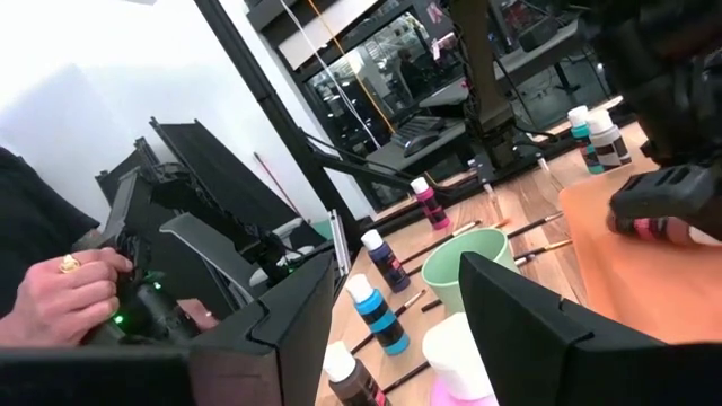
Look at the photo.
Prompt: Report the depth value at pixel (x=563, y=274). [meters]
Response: About 0.397 meters from the camera.

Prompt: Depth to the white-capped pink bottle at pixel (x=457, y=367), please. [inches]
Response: Around 5.5 inches.

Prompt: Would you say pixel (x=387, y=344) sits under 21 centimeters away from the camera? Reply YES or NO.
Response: NO

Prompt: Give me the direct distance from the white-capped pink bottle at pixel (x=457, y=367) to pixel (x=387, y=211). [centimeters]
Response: Around 77.6 centimeters.

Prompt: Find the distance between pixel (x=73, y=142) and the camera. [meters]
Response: The depth is 2.953 meters.

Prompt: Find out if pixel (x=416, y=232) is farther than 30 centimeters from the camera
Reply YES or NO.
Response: YES

